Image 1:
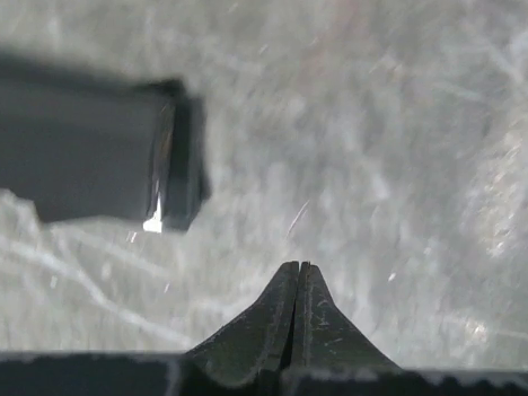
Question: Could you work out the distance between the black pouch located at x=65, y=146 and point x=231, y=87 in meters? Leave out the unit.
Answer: 0.075

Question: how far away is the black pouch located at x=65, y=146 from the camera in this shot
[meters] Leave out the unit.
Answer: 0.219

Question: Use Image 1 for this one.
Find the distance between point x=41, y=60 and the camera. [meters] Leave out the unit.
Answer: 0.224

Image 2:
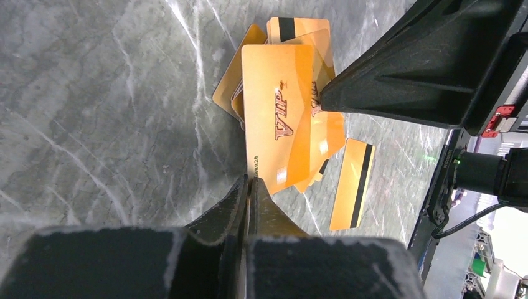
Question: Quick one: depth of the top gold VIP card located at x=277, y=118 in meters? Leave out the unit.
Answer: 0.152

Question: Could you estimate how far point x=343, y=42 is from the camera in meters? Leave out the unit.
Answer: 0.217

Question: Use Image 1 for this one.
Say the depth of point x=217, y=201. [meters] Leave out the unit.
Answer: 0.225

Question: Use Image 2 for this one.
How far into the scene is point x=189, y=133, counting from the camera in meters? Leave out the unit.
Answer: 0.142

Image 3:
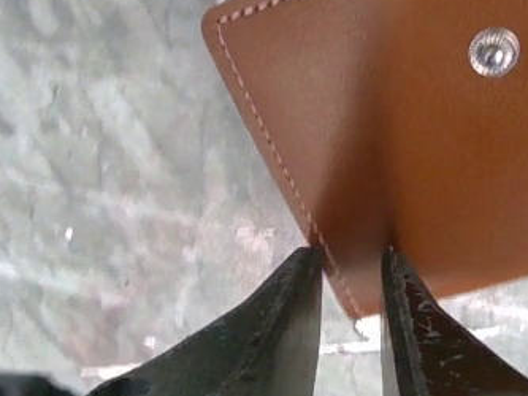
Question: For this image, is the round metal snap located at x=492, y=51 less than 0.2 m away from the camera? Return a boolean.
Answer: True

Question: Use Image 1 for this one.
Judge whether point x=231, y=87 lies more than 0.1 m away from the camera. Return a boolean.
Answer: True

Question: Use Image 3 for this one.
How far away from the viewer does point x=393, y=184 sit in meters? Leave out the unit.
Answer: 0.139

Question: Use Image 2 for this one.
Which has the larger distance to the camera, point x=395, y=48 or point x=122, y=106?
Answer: point x=395, y=48

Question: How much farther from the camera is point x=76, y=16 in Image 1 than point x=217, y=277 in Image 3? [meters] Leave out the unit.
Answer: 0.035

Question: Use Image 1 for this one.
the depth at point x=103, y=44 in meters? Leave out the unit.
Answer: 0.217

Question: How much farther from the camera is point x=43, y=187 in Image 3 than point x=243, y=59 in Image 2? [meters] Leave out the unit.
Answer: 0.052

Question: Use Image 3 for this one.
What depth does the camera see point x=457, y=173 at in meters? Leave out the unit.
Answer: 0.135

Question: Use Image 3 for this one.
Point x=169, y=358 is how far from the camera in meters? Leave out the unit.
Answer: 0.089

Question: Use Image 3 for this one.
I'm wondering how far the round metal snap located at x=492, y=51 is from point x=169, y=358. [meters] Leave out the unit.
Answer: 0.079

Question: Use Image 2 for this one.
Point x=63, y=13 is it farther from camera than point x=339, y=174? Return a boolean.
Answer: False

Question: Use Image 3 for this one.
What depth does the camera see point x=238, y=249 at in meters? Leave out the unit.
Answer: 0.176

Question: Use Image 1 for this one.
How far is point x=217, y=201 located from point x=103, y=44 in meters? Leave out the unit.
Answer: 0.081

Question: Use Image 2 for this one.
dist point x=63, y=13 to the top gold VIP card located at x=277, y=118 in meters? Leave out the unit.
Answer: 0.104

